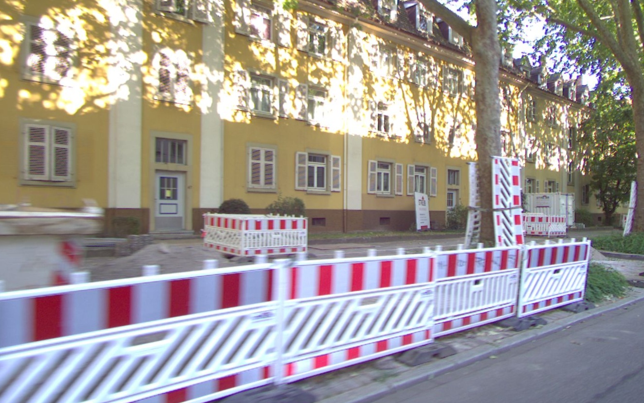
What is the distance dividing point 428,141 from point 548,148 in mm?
15565

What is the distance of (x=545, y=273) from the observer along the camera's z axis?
6956 millimetres

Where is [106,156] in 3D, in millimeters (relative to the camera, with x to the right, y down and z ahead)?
(-7013, -1420, 15768)

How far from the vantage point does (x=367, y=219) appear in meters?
23.7

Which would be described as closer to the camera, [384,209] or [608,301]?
[608,301]

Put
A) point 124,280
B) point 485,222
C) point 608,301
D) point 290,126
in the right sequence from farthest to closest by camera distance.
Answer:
point 290,126
point 485,222
point 608,301
point 124,280

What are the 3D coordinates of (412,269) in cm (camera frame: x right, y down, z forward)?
(91, 66, 490)

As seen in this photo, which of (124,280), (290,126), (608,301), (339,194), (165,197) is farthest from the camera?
(339,194)

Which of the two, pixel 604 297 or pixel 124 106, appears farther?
pixel 124 106

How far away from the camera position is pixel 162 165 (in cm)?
1691

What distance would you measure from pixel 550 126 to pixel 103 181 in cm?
3356

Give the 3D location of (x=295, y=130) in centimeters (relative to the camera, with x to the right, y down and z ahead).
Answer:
(-113, -295, 2085)

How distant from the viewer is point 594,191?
39.3 meters

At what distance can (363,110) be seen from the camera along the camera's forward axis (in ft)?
77.1

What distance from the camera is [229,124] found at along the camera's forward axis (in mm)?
18778

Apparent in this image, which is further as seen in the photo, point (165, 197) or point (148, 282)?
point (165, 197)

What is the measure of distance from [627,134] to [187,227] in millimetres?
34719

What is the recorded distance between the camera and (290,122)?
2069 centimetres

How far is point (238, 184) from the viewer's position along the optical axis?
18986 millimetres

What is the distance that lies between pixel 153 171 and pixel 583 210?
32657 millimetres

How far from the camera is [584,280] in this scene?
309 inches

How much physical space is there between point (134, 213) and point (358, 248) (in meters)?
7.54

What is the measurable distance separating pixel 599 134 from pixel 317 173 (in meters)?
25.3
